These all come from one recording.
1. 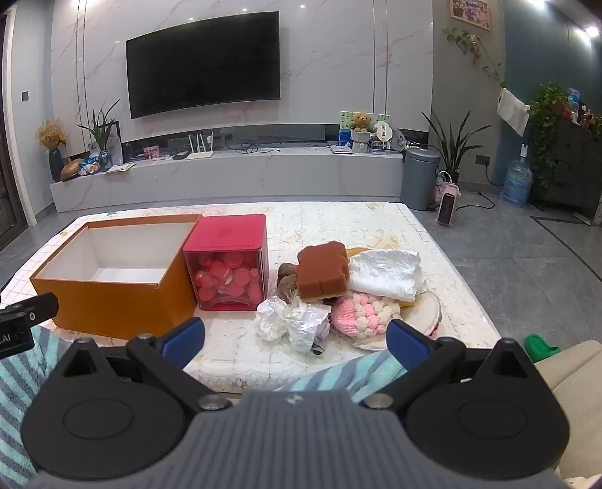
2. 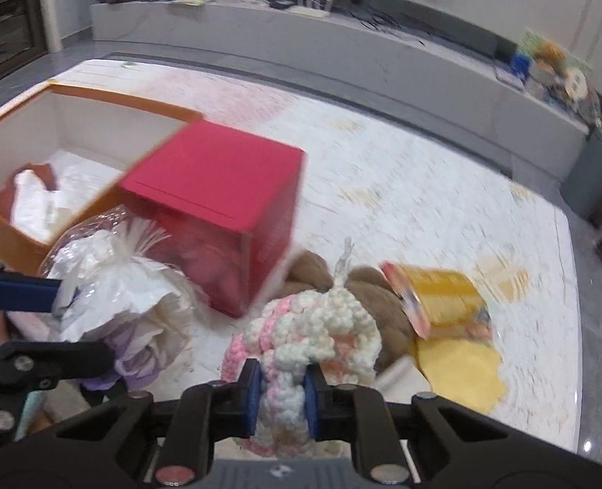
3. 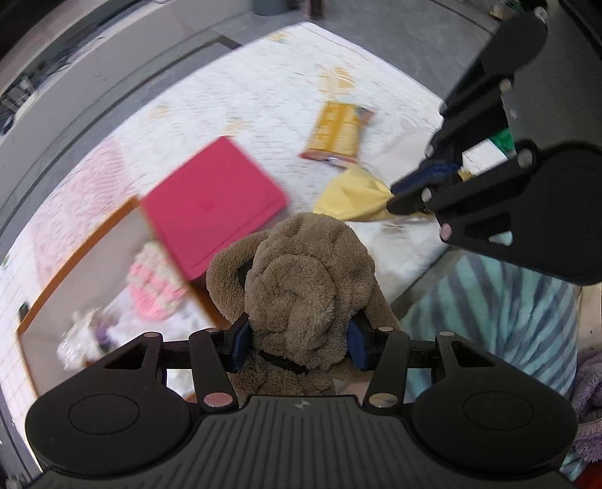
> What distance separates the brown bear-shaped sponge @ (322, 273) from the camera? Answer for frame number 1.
~36.4 cm
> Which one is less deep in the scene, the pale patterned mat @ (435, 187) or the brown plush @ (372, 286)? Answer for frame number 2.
The brown plush
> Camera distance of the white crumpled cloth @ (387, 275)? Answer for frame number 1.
~37.7 cm
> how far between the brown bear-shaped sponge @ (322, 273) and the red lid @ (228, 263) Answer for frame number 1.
~13.6 cm
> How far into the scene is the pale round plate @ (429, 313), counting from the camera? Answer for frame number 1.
~35.5 cm
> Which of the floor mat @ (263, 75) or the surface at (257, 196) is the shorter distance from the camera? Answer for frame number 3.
The surface at (257, 196)
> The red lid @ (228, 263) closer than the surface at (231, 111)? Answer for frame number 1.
Yep
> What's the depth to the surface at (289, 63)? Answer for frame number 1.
~163.8 cm
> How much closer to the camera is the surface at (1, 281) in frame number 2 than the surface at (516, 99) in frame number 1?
140.8 cm
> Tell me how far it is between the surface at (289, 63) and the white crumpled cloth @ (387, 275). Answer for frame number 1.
~186.3 cm
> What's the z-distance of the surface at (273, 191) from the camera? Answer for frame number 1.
~191.6 cm
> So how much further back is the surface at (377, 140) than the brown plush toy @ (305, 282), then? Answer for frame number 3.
~27.2 cm
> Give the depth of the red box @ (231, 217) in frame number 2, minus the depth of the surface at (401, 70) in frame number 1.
-139.5 cm
